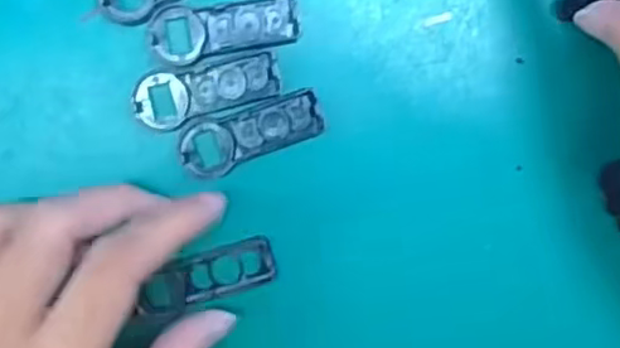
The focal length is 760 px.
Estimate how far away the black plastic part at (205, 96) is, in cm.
28.0
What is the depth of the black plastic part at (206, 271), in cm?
28.8
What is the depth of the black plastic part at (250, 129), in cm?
28.1
